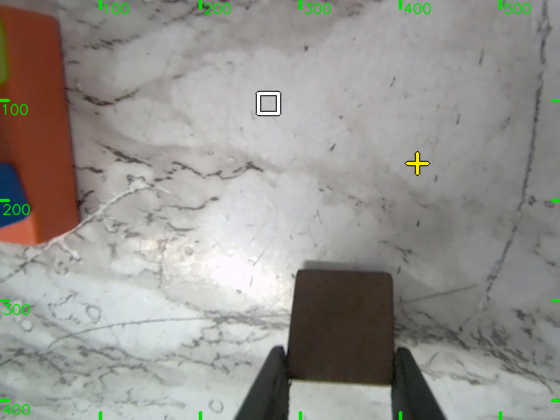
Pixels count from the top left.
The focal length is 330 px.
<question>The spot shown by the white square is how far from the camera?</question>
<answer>0.093 metres</answer>
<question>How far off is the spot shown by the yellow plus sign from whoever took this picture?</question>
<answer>0.086 metres</answer>
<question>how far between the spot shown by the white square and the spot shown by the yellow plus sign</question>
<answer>0.045 metres</answer>
